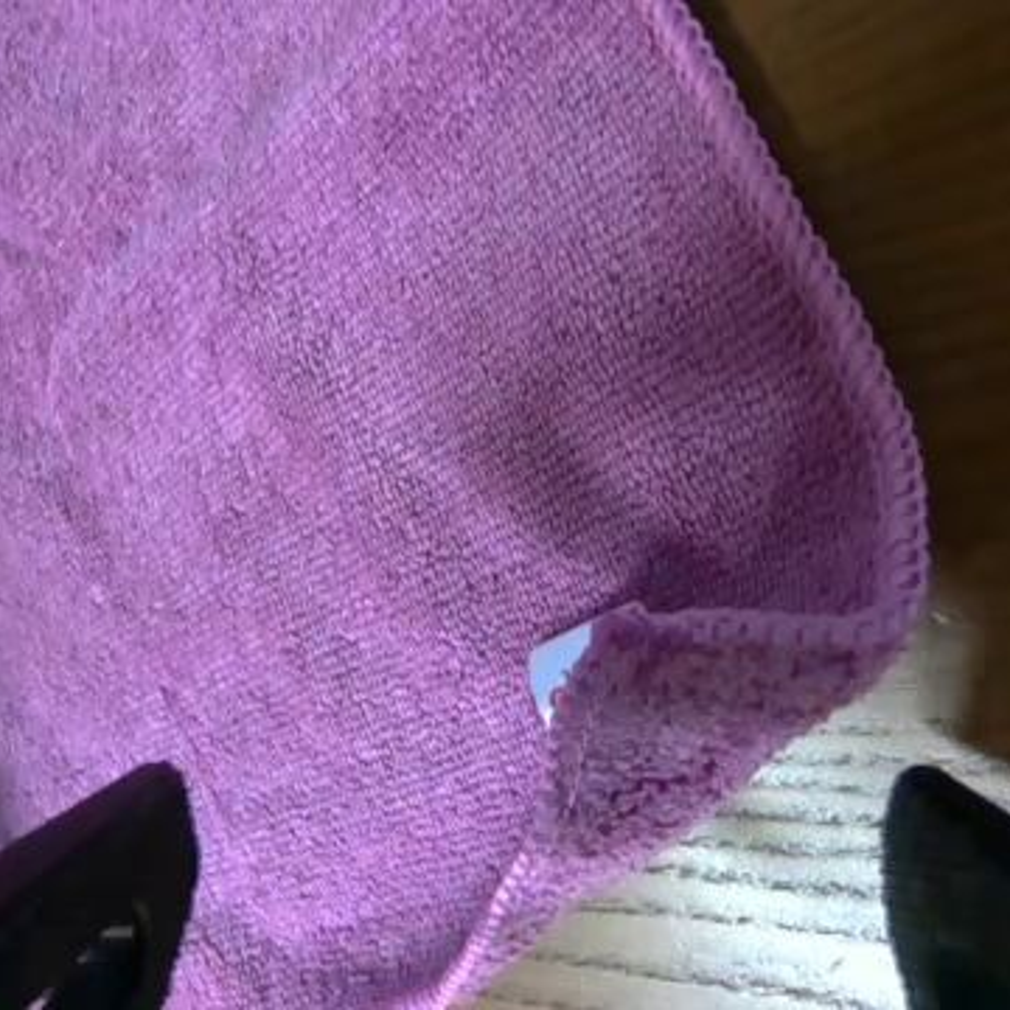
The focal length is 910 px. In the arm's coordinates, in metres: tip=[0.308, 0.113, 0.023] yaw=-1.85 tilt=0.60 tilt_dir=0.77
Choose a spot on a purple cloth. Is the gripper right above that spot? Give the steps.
Purple cloth: at (270, 349)
Going straight down, the gripper lands at: (539, 823)
Offset right in the picture: about -0.067 m
Offset up in the picture: about 0.052 m
Picture right, in the arm's axes = (cos(yaw), sin(yaw)) = (cos(-1.85), sin(-1.85)) = (-0.276, -0.961)
Picture up, in the arm's axes = (-sin(yaw), cos(yaw)) = (0.961, -0.276)
Move = offset right * picture right + offset up * picture up = -0.067 * (-0.276, -0.961) + 0.052 * (0.961, -0.276) = (0.068, 0.050) m
New position = tip + move = (0.308, 0.113) + (0.068, 0.050) = (0.376, 0.163) m
Distance to move = sqrt(0.068^2 + 0.050^2) = 0.084 m
Lined up (within 0.02 m)? 0.084 >= 0.02, so no
